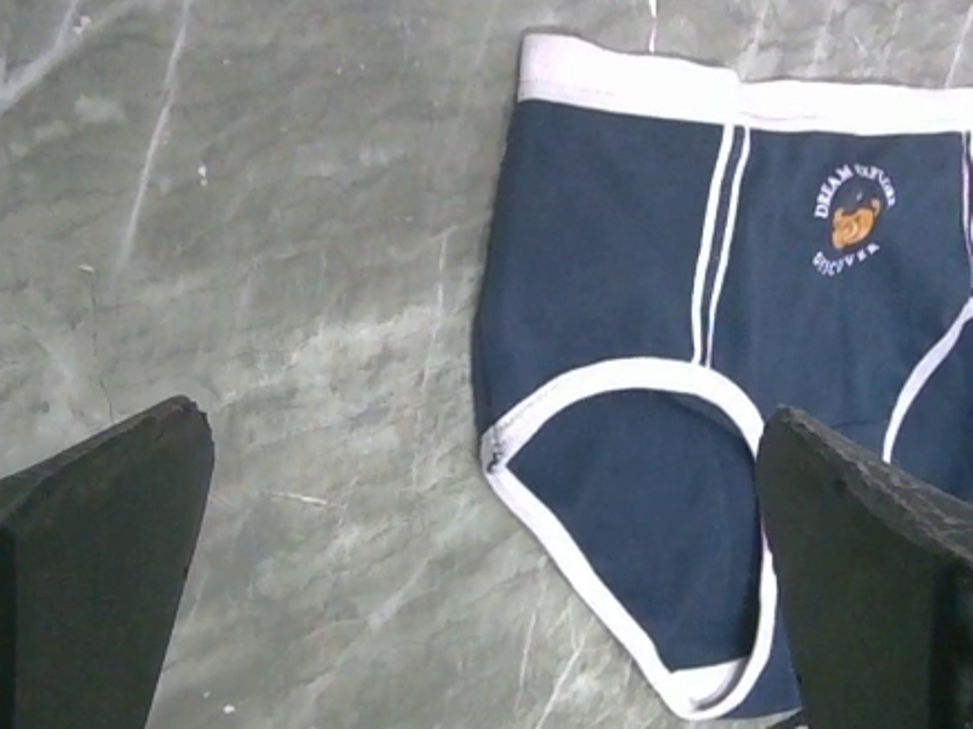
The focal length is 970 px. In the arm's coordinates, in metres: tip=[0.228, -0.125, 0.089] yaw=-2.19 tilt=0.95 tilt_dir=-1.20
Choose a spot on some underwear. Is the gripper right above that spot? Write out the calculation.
Underwear: pixel (786, 241)
Where the gripper would land: (270, 340)
Offset right in the image ≈ 0.163 m
Offset up in the image ≈ 0.017 m
Image right, in the arm's axes = (cos(yaw), sin(yaw)) = (cos(-2.19), sin(-2.19)) = (-0.580, -0.814)
Image up, in the arm's axes = (-sin(yaw), cos(yaw)) = (0.814, -0.580)
Move = offset right * image right + offset up * image up = 0.163 * (-0.580, -0.814) + 0.017 * (0.814, -0.580) = (-0.081, -0.143) m
New position = tip + move = (0.228, -0.125) + (-0.081, -0.143) = (0.147, -0.268) m
Distance to move = sqrt((-0.081)^2 + (-0.143)^2) = 0.164 m
Lined up (within 0.02 m)? 0.164 >= 0.02, so no
